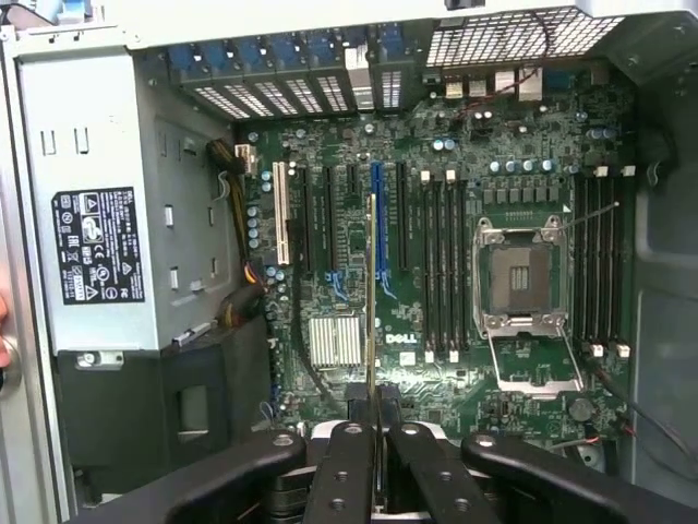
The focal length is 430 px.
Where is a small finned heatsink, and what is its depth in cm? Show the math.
Location: (335, 340)
Opposite edges: (333, 316), (336, 366)
Apparent size = √((336 − 333)² + (366 − 316)²) = 50 px
Physical size ≈ 4.4 cm
Distance = focal length × physical size ÷ apparent size = 430 × 4.4 ÷ 50 = 37.8 cm
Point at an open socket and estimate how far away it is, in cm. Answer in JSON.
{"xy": [522, 273], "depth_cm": 35.7}
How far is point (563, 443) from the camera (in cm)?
36.7
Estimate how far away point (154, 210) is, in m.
0.24
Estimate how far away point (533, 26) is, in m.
0.25
